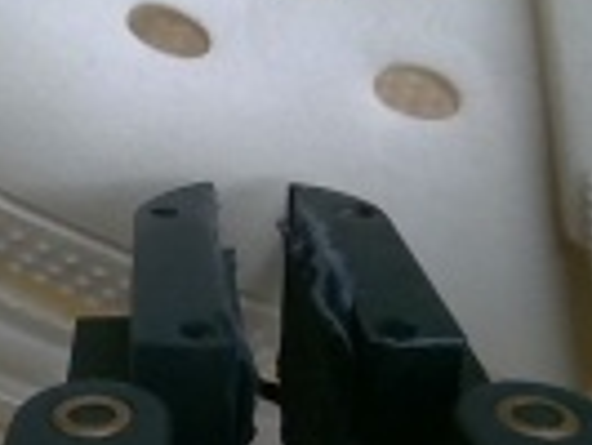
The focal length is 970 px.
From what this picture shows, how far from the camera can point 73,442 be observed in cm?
6.8

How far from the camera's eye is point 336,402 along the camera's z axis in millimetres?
84

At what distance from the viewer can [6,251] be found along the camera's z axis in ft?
0.375

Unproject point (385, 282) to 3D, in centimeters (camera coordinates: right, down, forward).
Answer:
(0.7, 0.5, 8.6)

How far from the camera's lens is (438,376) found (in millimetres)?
79

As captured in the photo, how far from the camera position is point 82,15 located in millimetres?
106

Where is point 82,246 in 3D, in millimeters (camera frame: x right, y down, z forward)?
(-25, 3, 110)

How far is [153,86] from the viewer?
106 mm

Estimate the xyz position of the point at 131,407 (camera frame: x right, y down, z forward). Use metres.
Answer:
(-0.013, 0.014, 0.072)

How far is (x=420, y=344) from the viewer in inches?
3.07

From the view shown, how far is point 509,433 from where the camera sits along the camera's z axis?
2.88 inches

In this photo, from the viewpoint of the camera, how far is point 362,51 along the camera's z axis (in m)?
0.113
